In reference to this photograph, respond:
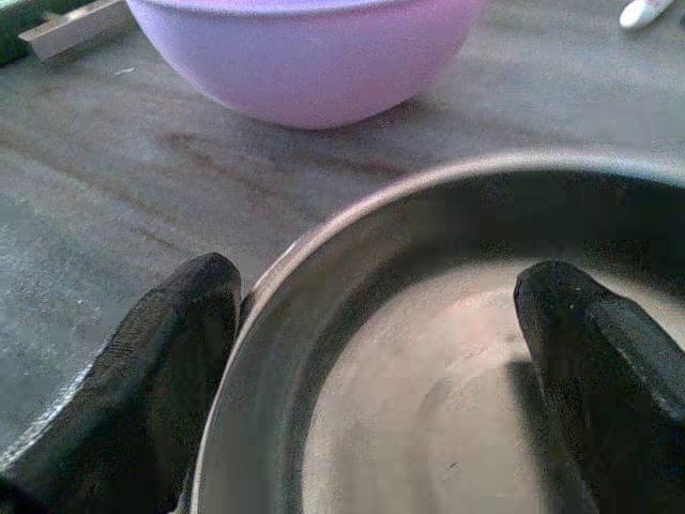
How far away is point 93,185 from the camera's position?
163mm

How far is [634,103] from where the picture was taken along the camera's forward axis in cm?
17.1

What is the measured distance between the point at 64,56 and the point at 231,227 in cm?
16.6

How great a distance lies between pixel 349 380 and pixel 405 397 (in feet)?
0.048

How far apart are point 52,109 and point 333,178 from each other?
0.142 meters

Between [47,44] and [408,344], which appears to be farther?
[47,44]

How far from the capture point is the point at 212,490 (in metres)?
0.084

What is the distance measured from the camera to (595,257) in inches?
4.43

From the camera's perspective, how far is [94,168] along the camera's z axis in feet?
0.556

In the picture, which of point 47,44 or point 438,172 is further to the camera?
point 47,44

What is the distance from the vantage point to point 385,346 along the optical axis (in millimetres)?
116

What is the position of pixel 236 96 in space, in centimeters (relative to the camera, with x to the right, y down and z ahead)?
(-3.3, -4.8, 13.5)

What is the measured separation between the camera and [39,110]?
0.198m

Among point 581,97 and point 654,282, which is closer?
point 654,282

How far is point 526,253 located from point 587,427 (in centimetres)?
5.4

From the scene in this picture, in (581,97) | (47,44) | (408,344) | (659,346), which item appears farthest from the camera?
(47,44)

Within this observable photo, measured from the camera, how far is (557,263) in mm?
93

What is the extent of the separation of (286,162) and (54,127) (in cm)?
11.0

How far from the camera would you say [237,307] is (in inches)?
3.69

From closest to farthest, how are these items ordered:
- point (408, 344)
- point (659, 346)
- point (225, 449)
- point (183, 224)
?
point (659, 346)
point (225, 449)
point (408, 344)
point (183, 224)

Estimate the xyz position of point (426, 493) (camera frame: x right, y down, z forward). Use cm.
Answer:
(1.9, 5.5, 9.7)

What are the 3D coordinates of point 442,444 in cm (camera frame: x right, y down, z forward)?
(2.4, 4.6, 10.2)

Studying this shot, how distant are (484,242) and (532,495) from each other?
6.1 centimetres
